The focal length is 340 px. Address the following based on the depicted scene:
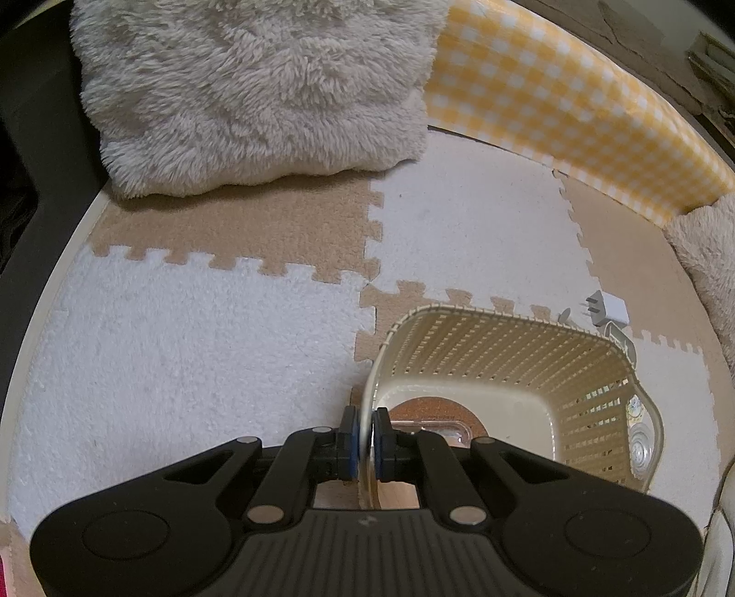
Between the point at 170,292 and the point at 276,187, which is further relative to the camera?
the point at 276,187

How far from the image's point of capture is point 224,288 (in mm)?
267

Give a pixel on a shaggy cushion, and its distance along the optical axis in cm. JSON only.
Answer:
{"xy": [257, 97], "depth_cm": 21.5}

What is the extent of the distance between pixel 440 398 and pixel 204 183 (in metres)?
0.282

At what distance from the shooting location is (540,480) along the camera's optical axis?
70 mm

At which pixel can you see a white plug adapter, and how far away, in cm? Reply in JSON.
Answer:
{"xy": [609, 309], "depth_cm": 31.0}

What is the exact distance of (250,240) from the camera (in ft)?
0.952

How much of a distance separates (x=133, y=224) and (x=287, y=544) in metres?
0.349

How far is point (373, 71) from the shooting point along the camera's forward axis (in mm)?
233

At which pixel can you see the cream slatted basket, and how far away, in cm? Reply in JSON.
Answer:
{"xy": [515, 349], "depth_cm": 21.8}

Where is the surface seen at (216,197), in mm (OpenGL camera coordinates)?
(-152, 139, -306)

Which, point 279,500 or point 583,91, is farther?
point 583,91

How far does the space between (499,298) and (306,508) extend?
0.971 feet

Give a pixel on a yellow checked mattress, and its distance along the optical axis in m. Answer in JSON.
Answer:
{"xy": [565, 101], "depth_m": 0.323}

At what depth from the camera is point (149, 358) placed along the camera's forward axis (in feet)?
0.755

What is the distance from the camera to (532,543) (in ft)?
0.152

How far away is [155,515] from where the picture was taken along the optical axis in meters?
0.051

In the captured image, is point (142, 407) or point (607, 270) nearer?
point (142, 407)

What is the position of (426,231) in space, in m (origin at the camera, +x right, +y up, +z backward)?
(0.061, 0.104, -0.331)

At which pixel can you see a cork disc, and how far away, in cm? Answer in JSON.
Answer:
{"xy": [437, 407], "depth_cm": 24.8}

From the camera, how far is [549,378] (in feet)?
0.813

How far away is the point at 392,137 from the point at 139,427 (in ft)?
1.125
